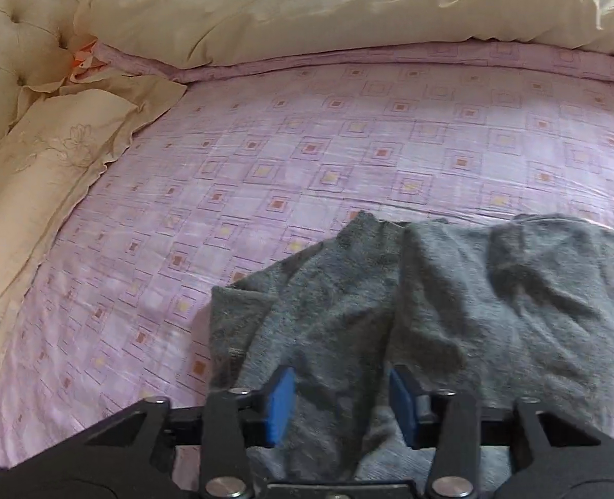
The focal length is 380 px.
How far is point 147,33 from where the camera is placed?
0.577m

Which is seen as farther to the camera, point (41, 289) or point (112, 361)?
point (41, 289)

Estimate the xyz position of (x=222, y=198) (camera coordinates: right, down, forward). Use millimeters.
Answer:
(-90, -55, 403)

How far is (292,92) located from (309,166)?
0.169 m

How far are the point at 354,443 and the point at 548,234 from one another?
0.186 m

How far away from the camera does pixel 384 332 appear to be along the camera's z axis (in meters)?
0.238

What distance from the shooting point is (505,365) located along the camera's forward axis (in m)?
0.180

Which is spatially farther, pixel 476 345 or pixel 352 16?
pixel 352 16

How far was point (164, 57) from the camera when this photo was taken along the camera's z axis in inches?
23.59

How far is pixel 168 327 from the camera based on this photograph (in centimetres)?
32.5

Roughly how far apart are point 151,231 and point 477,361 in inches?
14.24

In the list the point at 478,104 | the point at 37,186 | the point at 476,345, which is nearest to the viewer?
the point at 476,345

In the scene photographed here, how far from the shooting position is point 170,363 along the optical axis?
0.992 feet

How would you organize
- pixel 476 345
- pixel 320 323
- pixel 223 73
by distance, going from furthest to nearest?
1. pixel 223 73
2. pixel 320 323
3. pixel 476 345

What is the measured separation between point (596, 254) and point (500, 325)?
0.098 m

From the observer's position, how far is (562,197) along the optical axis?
27.5 cm

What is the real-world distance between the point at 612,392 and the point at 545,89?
36.2 centimetres

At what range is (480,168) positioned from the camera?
12.61 inches

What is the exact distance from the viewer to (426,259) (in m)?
0.224

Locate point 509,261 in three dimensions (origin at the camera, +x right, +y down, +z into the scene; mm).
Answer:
(128, 6, 222)

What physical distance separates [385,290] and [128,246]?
302mm

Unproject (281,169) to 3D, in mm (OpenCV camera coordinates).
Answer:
(-27, -84, 399)

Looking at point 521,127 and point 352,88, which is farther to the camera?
point 352,88
